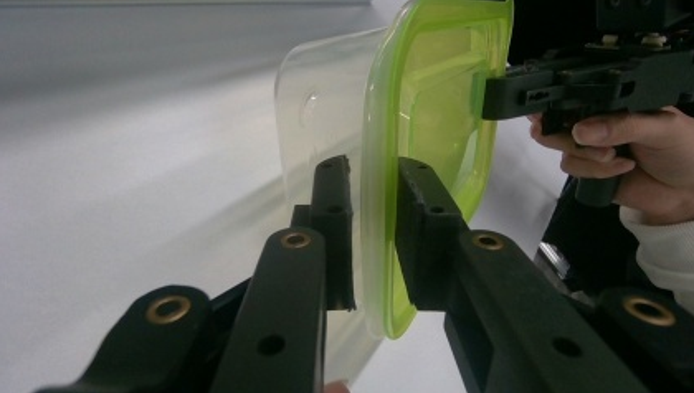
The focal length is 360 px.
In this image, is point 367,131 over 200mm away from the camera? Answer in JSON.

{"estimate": false}

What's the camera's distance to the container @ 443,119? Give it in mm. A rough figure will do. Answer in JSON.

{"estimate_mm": 191}

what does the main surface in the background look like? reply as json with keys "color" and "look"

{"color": "white", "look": "plain and smooth with soft shadows"}

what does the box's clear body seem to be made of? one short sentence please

it looks like it's made of thin see-through plastic.

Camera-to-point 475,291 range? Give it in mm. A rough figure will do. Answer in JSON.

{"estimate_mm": 68}

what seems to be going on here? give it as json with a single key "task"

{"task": "using two grippers to handle the lid of a plastic box, either opening or closing it"}

